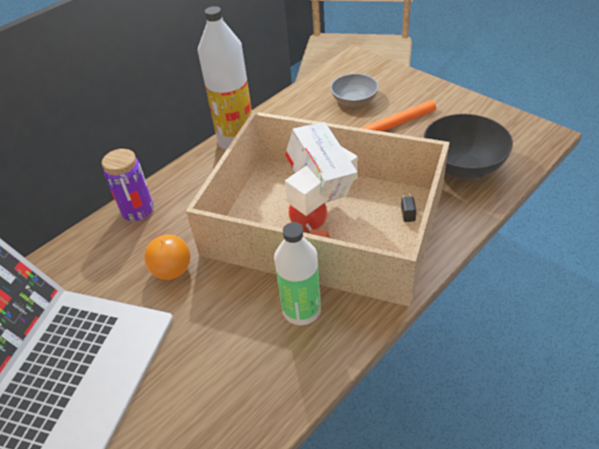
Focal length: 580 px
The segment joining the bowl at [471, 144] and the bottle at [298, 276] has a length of 57.4cm.
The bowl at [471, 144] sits 123.3cm from the camera.
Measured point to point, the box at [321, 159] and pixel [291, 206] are 11.0cm apart.
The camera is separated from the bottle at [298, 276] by 87.3cm.
